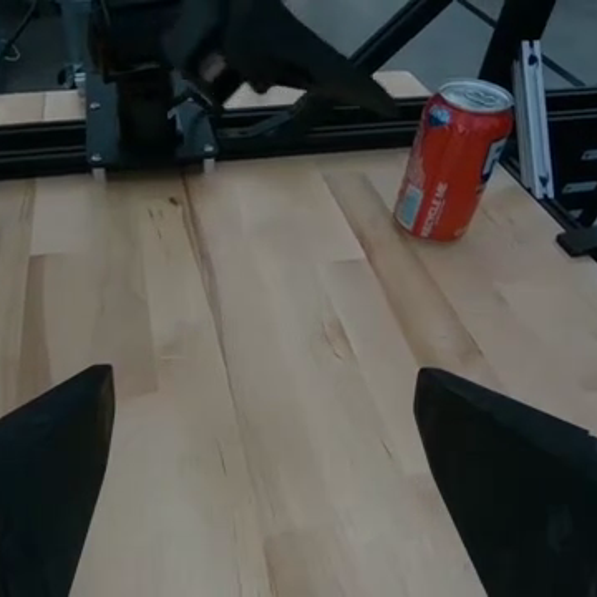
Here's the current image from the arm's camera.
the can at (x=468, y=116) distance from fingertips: 35.6 cm
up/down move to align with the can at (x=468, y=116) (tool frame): 5.1 cm up
